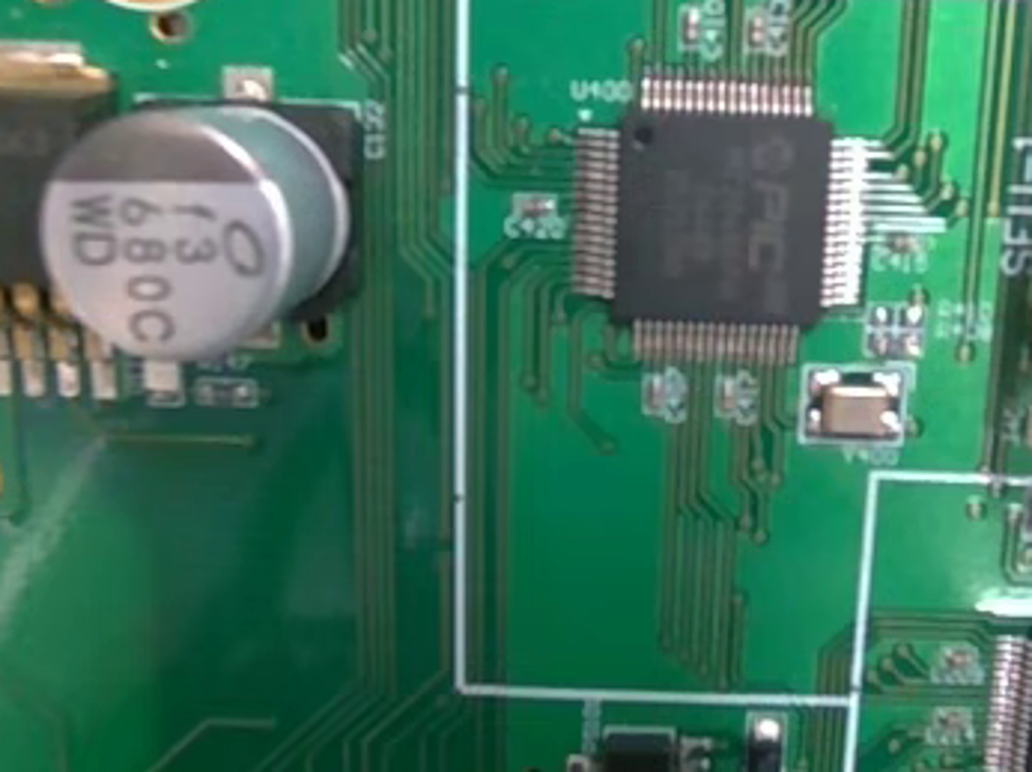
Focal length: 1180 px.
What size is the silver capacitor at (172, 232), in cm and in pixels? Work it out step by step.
Physical span ≈ 1.3 cm
Endpoints: (43, 232), (347, 232)
Span in pixels = 347 − 43 = 304 px
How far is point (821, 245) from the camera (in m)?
0.055
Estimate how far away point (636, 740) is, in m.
0.061
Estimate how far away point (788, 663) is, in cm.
6.0
